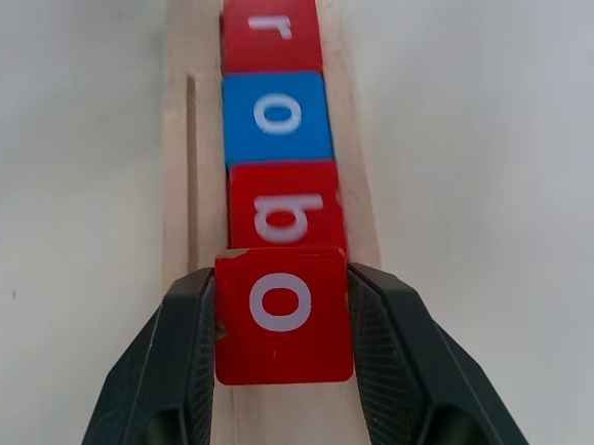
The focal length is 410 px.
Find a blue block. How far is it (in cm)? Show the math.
Position in the image: (273, 112)
Edge pixels: (224, 122), (327, 112)
Size in the image = √((327 − 224)² + (122 − 112)²) = 103 px
Real size ≈ 3.0 cm
Distance = focal length × real size / size in the image = 410 × 3.0 / 103 = 11.9 cm
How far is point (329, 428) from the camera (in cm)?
10.2
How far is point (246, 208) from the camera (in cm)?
10.7
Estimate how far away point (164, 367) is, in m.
0.063
